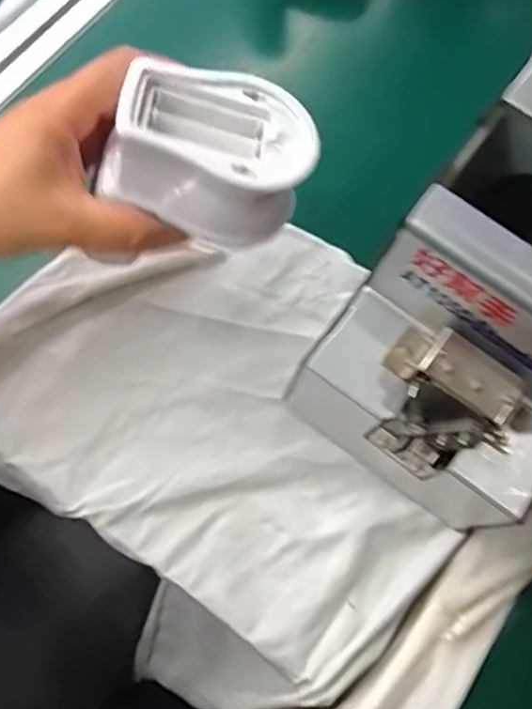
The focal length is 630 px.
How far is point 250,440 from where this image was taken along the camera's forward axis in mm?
372

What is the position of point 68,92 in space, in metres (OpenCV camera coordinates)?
(-0.091, -0.120, 0.287)

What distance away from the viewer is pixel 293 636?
0.341 metres

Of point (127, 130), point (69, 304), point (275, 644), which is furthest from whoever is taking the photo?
point (69, 304)

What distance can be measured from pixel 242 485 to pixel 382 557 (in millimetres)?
89

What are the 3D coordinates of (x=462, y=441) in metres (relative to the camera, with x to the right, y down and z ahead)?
(0.091, 0.041, 0.295)

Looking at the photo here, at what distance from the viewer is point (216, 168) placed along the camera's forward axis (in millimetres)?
275

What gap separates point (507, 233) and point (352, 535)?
184 millimetres

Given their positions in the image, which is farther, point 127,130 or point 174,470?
point 174,470

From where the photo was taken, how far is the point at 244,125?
0.965 feet

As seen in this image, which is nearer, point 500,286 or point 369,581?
point 500,286

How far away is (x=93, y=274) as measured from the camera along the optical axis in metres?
0.386

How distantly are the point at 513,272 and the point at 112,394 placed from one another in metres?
0.231

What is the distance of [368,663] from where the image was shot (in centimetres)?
33.9

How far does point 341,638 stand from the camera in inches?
13.52

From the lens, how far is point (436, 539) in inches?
14.36

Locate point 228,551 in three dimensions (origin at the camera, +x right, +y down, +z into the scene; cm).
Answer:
(-2.1, 11.1, 35.3)

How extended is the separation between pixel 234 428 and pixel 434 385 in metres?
0.130

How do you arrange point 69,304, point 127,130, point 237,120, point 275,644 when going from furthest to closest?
point 69,304 → point 275,644 → point 237,120 → point 127,130

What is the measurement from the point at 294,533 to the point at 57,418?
0.152 m

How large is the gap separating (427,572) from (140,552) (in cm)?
15.9

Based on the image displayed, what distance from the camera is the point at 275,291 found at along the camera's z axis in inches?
16.06
